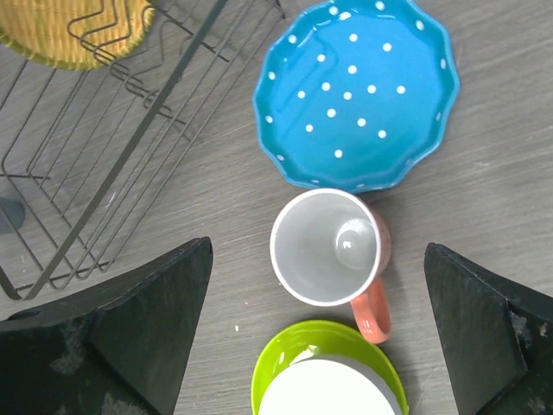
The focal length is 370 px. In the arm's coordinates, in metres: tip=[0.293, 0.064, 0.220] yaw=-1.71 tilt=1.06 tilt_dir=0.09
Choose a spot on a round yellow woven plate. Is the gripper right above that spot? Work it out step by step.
Round yellow woven plate: at (39, 26)
Where the gripper would land: (378, 254)
Error right in the image: about -0.347 m
Error up in the image: about 0.236 m
Image right, in the arm's axes = (cos(yaw), sin(yaw)) = (cos(-1.71), sin(-1.71)) = (-0.139, -0.990)
Image up, in the arm's axes = (-sin(yaw), cos(yaw)) = (0.990, -0.139)
Move = error right * image right + error up * image up = -0.347 * (-0.139, -0.990) + 0.236 * (0.990, -0.139) = (0.282, 0.311) m
New position = tip + move = (0.293, 0.064) + (0.282, 0.311) = (0.575, 0.375) m
Length of the move = sqrt(0.282^2 + 0.311^2) = 0.420 m
Lined up (within 0.02 m)? 0.420 >= 0.02, so no
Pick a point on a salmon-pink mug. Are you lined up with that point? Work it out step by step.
Salmon-pink mug: at (329, 238)
Where the gripper would land: (378, 254)
Error right in the image: about -0.070 m
Error up in the image: about 0.017 m
Image right, in the arm's axes = (cos(yaw), sin(yaw)) = (cos(-1.71), sin(-1.71)) = (-0.139, -0.990)
Image up, in the arm's axes = (-sin(yaw), cos(yaw)) = (0.990, -0.139)
Move = error right * image right + error up * image up = -0.070 * (-0.139, -0.990) + 0.017 * (0.990, -0.139) = (0.027, 0.067) m
New position = tip + move = (0.293, 0.064) + (0.027, 0.067) = (0.320, 0.131) m
Length of the move = sqrt(0.027^2 + 0.067^2) = 0.072 m
Lined up (within 0.02 m)? 0.072 >= 0.02, so no
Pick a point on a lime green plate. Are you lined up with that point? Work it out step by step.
Lime green plate: at (316, 337)
Where the gripper would land: (378, 254)
Error right in the image: about -0.083 m
Error up in the image: about -0.075 m
Image right, in the arm's axes = (cos(yaw), sin(yaw)) = (cos(-1.71), sin(-1.71)) = (-0.139, -0.990)
Image up, in the arm's axes = (-sin(yaw), cos(yaw)) = (0.990, -0.139)
Move = error right * image right + error up * image up = -0.083 * (-0.139, -0.990) + (-0.075) * (0.990, -0.139) = (-0.063, 0.093) m
New position = tip + move = (0.293, 0.064) + (-0.063, 0.093) = (0.230, 0.157) m
Length of the move = sqrt((-0.063)^2 + 0.093^2) = 0.112 m
Lined up (within 0.02 m)? 0.112 >= 0.02, so no
